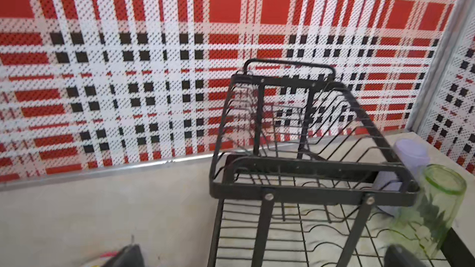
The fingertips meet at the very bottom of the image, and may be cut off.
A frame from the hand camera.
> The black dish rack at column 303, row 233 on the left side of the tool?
no
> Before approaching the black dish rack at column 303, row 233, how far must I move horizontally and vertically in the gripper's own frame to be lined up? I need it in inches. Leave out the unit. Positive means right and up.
(3.1, -12.1)
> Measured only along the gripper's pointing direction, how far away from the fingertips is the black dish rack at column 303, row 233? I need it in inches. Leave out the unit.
10.4
